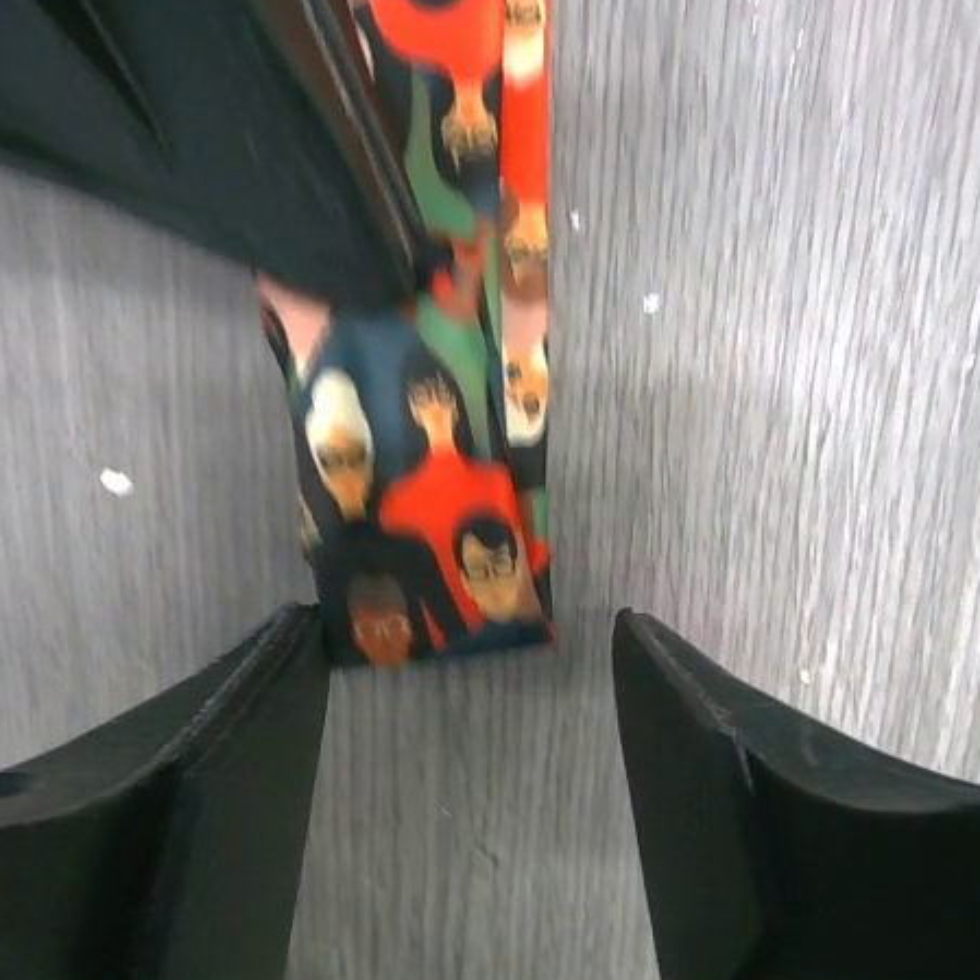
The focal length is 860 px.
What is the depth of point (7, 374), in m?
0.157
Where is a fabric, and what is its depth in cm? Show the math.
Pixel: (422, 402)
Edge pixels: (267, 330), (547, 328)
Apparent size = √((547 − 267)² + (330 − 328)²) = 280 px
Actual size ≈ 4.3 cm
Depth = focal length × actual size ÷ apparent size = 860 × 4.3 ÷ 280 = 13.2 cm
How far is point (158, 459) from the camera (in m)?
0.160
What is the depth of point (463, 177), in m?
0.126
